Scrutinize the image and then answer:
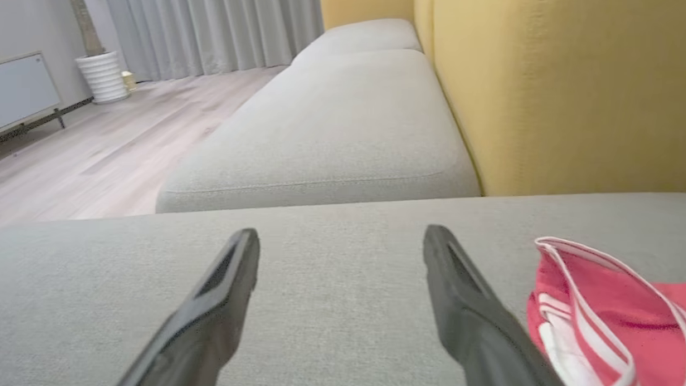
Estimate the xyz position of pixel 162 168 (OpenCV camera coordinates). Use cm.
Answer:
(-79.5, -10.6, 178.2)

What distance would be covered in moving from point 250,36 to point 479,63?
346.9 centimetres

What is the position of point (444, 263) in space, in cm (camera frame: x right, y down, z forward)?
(2.3, 1.6, 9.2)

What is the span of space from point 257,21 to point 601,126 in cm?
365.9

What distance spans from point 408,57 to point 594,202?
1.063 metres

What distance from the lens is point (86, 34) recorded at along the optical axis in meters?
3.152

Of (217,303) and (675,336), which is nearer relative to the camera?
(217,303)

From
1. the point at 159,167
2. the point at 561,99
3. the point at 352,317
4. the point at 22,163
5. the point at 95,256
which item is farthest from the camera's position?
the point at 22,163

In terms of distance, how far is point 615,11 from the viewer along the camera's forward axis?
45.3 cm

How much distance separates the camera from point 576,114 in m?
0.508

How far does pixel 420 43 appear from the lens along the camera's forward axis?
1.880 meters

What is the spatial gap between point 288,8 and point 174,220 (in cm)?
353.1

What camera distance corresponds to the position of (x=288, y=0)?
359.5 cm

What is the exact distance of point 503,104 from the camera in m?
0.569

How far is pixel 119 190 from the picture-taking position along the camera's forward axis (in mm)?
1609

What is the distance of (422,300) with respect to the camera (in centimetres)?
31.3

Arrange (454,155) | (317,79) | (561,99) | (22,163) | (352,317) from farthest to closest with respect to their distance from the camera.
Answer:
(22,163)
(317,79)
(454,155)
(561,99)
(352,317)

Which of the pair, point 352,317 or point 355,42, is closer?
point 352,317

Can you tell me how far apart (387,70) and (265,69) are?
9.137 feet

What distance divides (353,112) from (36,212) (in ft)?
4.618

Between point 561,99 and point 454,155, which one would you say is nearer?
point 561,99

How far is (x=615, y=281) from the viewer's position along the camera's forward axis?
0.872 feet

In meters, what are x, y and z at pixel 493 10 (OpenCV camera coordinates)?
(0.218, -0.264, 0.600)
